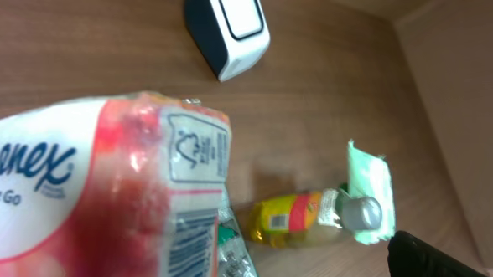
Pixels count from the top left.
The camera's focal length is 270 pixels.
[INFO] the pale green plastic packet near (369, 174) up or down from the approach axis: Down.
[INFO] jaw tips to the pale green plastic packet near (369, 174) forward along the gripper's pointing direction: 23 centimetres.
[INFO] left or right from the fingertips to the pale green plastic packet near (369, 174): Right.
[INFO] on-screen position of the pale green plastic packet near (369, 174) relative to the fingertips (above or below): Above.
